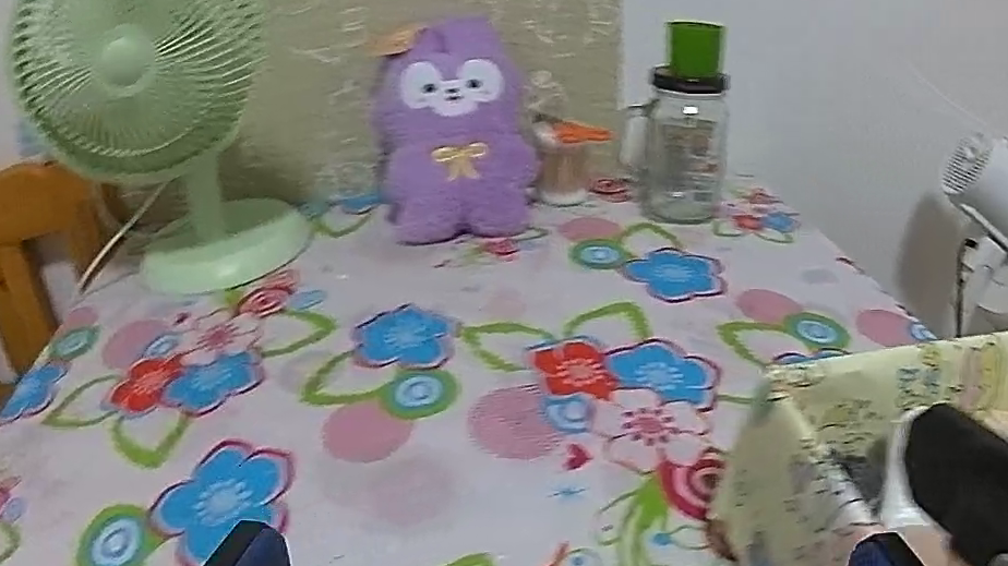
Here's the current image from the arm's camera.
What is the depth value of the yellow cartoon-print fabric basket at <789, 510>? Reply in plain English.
I'd say 23.5 cm.
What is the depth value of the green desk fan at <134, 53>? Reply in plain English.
I'd say 36.4 cm.
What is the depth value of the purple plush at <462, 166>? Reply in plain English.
I'd say 56.8 cm.
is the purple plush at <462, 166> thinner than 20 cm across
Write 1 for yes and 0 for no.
1
